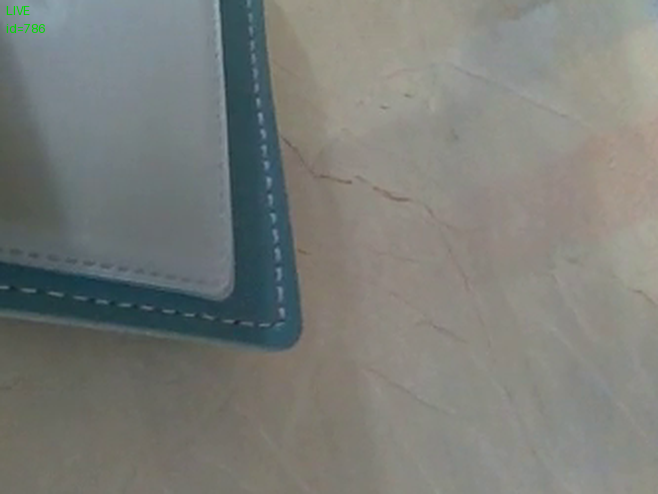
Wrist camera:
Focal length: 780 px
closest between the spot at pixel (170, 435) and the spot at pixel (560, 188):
the spot at pixel (170, 435)
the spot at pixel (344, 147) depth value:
6.1 in
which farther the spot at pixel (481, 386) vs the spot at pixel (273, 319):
the spot at pixel (481, 386)
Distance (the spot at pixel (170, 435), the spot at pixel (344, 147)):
2.9 in
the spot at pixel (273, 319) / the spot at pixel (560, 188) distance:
5.4 in
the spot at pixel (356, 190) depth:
6.1 in
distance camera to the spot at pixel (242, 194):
4.3 in
